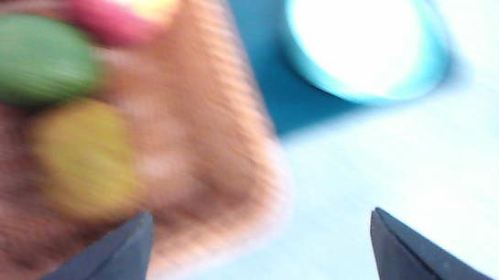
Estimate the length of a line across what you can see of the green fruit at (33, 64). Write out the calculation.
Physical size ≈ 5.3 cm
Opposite edges: (33, 15), (33, 105)
Apparent size = 105 − 15 = 90 px
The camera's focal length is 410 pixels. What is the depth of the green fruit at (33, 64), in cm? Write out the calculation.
Depth = focal length × physical size / apparent size = 410 × 5.3 / 90 = 24.1 cm
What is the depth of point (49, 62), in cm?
23.9
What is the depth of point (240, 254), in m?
0.30
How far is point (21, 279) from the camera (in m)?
0.24
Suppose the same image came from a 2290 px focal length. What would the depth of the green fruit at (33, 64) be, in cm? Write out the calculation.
Depth = focal length × physical size / apparent size = 2290 × 5.3 / 90 = 134.9 cm
